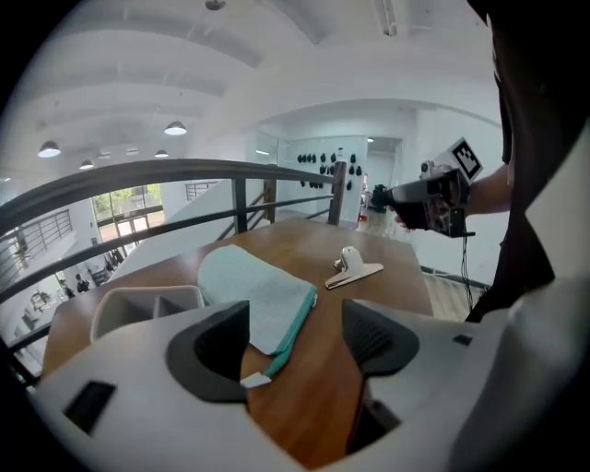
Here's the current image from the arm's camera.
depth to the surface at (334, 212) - 186.6 cm
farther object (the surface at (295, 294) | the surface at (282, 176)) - the surface at (282, 176)
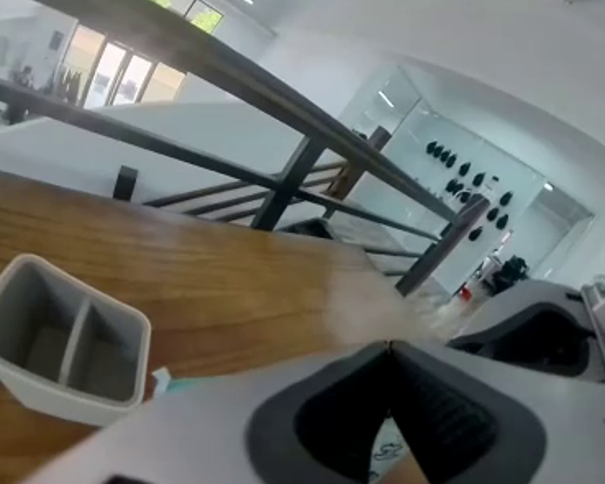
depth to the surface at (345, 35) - 313.7 cm
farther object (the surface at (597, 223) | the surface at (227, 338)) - the surface at (597, 223)
